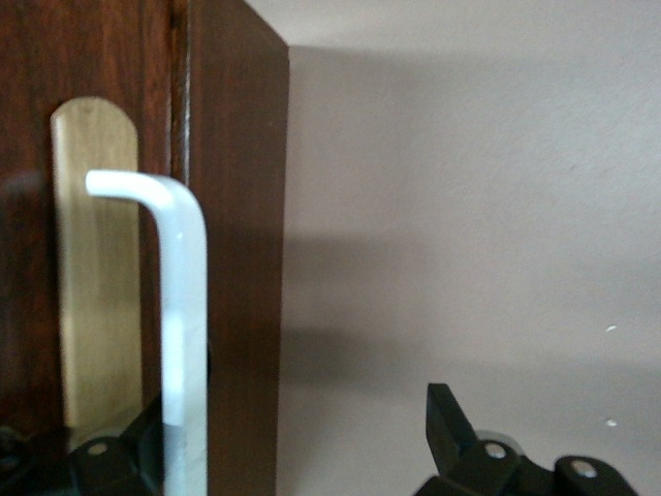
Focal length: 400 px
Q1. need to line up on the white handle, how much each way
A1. Left 1.4 in, up 3.2 in

